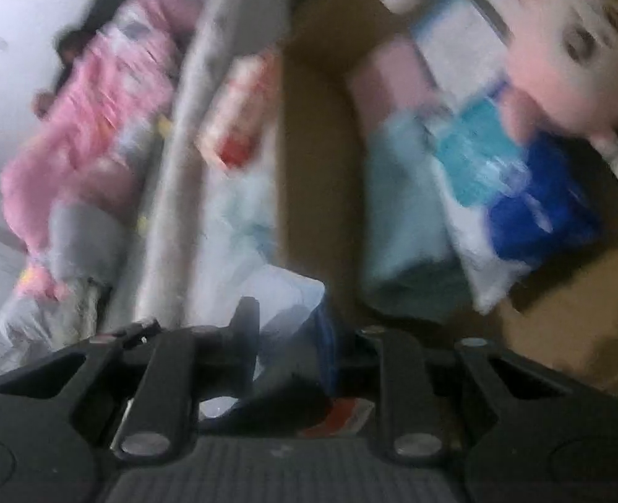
The segment joining the point at column 21, row 292 and the bed at column 195, row 93 has a length of 91.4 centimetres.
The bed at column 195, row 93 lies at roughly 88.9 centimetres from the camera.
The depth at the point at column 265, row 14 is 121.9 centimetres.
Checking the point at column 419, row 128 against the point at column 433, row 366, the one with less depth is the point at column 433, row 366.
Looking through the camera, the point at column 445, row 378 is about 8.6 centimetres away.
From the look of it, the point at column 52, row 10 is 189.5 centimetres from the camera.
From the lens, the point at column 43, row 15 is about 191.8 centimetres away.
